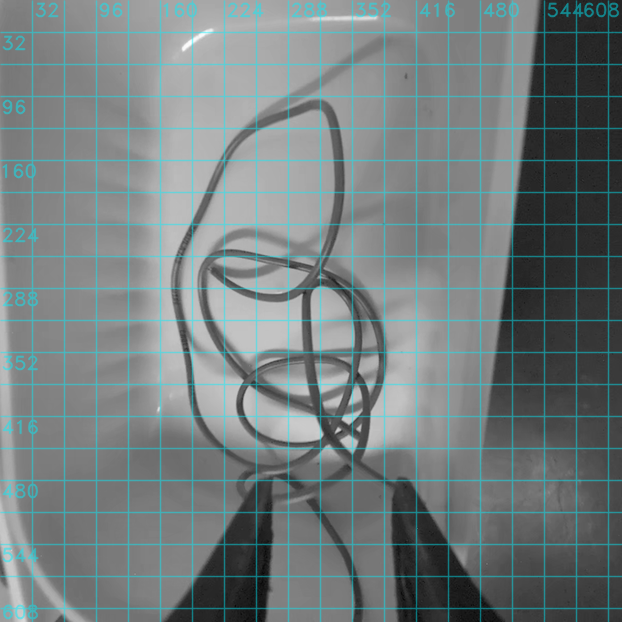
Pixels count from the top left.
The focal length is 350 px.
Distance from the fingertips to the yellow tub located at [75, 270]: 5 inches.
